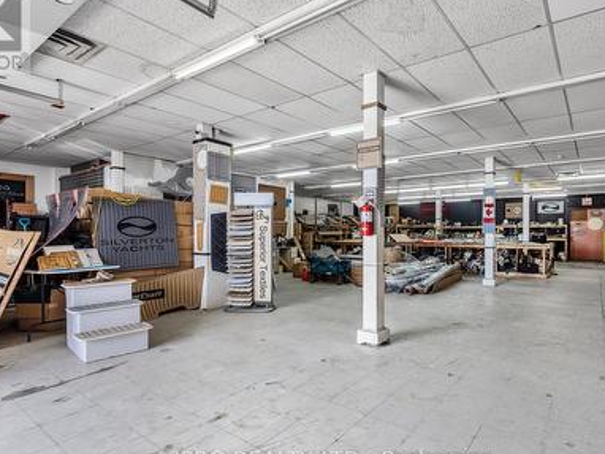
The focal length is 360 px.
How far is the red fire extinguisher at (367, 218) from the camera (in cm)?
395.5
